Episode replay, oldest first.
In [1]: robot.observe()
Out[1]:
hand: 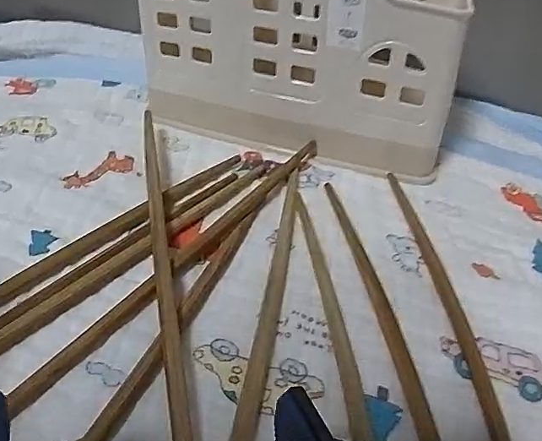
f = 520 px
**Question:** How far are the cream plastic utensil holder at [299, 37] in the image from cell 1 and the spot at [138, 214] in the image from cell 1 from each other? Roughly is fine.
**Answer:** Around 130 millimeters.

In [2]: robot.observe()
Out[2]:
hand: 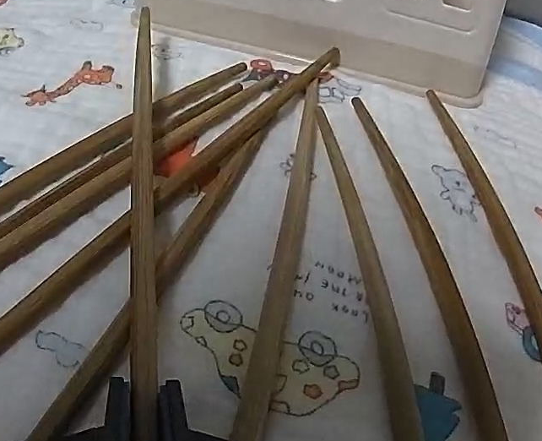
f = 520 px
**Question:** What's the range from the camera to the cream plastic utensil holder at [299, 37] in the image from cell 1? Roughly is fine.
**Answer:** Its depth is about 273 millimeters.

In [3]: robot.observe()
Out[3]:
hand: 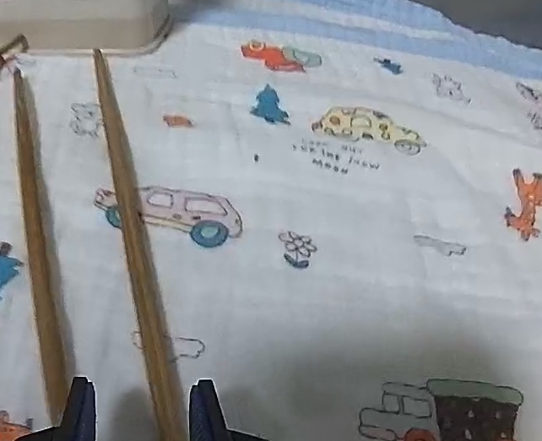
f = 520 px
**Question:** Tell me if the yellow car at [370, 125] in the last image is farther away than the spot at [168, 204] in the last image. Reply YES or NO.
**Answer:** YES.

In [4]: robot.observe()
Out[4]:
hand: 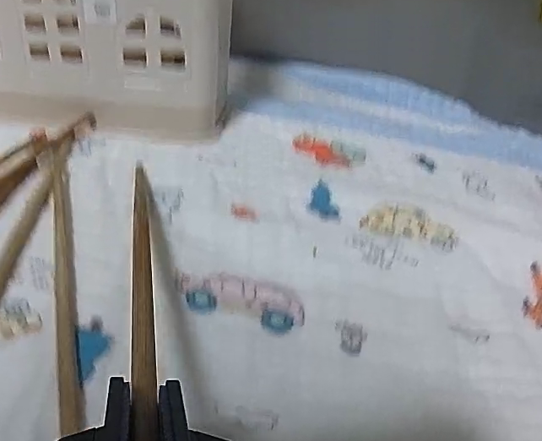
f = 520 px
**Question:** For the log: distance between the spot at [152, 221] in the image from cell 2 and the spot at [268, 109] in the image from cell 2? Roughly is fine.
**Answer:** Just about 75 millimeters.

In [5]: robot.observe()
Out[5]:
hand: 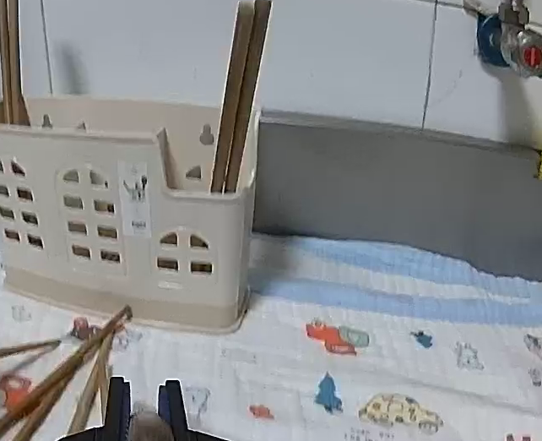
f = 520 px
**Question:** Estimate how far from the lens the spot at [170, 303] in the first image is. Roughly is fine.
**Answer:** About 208 millimeters from the camera.

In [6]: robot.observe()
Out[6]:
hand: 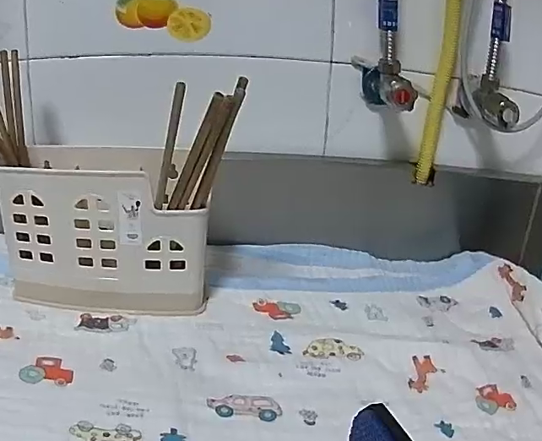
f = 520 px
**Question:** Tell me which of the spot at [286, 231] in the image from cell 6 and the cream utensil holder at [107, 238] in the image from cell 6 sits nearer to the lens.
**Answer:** That's the cream utensil holder at [107, 238] in the image from cell 6.

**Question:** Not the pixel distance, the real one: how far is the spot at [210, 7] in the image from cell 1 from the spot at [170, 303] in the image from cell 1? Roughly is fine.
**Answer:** Around 168 millimeters.

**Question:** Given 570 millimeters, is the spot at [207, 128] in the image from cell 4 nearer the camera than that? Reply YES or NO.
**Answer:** YES.

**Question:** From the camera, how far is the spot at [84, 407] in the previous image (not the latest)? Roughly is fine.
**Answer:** Somewhere near 278 millimeters.

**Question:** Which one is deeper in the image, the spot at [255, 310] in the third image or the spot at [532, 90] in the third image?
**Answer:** The spot at [532, 90] in the third image.

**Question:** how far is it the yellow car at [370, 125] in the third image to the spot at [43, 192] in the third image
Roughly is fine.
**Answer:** The distance is about 153 millimeters.

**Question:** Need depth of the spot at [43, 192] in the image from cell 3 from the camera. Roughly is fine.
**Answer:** Depth: 189 millimeters.

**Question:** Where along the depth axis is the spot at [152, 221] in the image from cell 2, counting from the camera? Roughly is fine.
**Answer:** Roughly 160 millimeters.

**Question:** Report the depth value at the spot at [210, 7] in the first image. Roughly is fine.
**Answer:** It's roughly 274 millimeters from the lens.

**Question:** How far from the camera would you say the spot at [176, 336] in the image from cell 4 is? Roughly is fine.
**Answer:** I'd estimate 198 millimeters.

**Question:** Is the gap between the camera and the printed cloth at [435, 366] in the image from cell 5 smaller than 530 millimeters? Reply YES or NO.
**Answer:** YES.

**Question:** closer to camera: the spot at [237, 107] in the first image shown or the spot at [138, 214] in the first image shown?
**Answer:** Should be the spot at [138, 214] in the first image shown.

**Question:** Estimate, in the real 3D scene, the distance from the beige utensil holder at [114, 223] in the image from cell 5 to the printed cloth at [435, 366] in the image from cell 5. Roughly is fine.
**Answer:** Around 240 millimeters, point to point.

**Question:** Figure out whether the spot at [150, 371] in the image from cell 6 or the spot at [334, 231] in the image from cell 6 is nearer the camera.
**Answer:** Going with the spot at [150, 371] in the image from cell 6.

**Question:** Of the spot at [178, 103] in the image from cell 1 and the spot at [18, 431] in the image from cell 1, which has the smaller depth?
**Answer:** I'd say the spot at [18, 431] in the image from cell 1.

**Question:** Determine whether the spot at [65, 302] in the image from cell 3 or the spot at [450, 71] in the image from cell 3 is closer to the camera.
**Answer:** That's the spot at [65, 302] in the image from cell 3.

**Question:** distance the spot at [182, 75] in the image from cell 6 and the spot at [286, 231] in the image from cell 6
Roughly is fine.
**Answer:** Roughly 210 millimeters in a straight line.

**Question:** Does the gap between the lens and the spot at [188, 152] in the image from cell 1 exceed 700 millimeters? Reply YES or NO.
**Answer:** NO.

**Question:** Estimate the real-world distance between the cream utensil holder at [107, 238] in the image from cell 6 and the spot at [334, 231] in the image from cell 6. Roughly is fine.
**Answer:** About 277 millimeters apart.

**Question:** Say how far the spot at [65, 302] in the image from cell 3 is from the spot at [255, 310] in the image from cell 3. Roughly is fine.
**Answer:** Best guess: 62 millimeters.

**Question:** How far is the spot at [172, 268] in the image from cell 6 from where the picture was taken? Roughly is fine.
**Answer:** About 460 millimeters.

